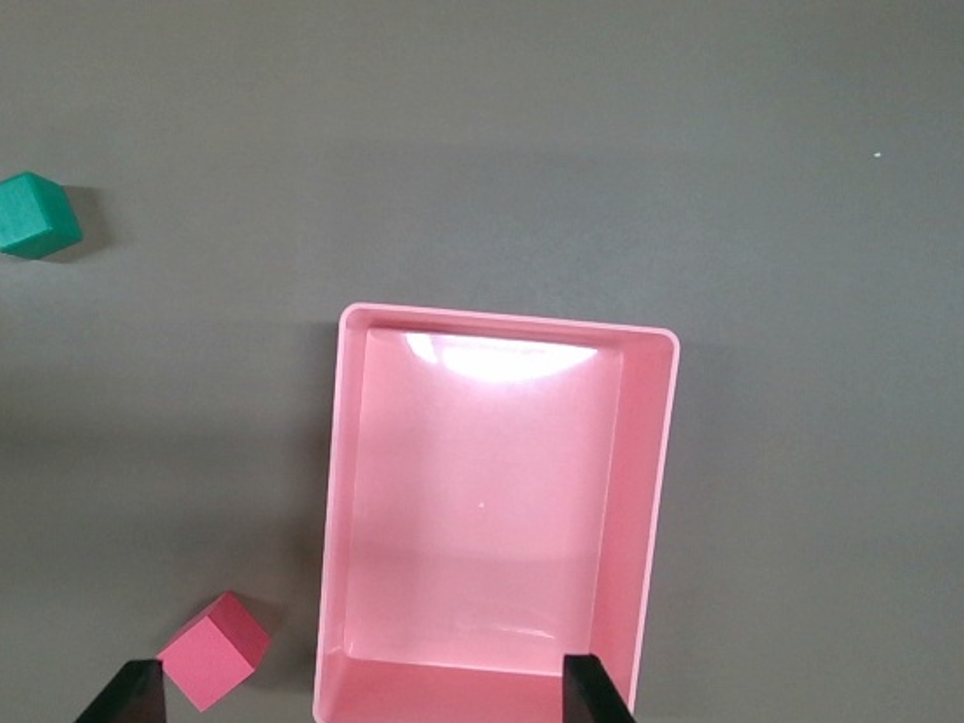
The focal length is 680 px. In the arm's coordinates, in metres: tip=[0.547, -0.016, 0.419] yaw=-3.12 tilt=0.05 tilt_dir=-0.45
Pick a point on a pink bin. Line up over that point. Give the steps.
Pink bin: pixel (641, 524)
Spot straight below the gripper: (415, 446)
Gap right in the picture ≈ 0.172 m
Gap up in the picture ≈ -0.052 m
Picture right, in the arm's axes = (cos(yaw), sin(yaw)) = (cos(-3.12), sin(-3.12)) = (-1.000, -0.022)
Picture up, in the arm's axes = (-sin(yaw), cos(yaw)) = (0.022, -1.000)
Move = gap right × picture right + gap up × picture up = 0.172 × (-1.000, -0.022) + (-0.052) × (0.022, -1.000) = (-0.173, 0.048) m
New position = tip + move = (0.547, -0.016) + (-0.173, 0.048) = (0.374, 0.032) m
Distance to move = √((-0.173)² + 0.048²) = 0.180 m
Lined up already (within 0.02 m)? 0.180 ≥ 0.02, so no
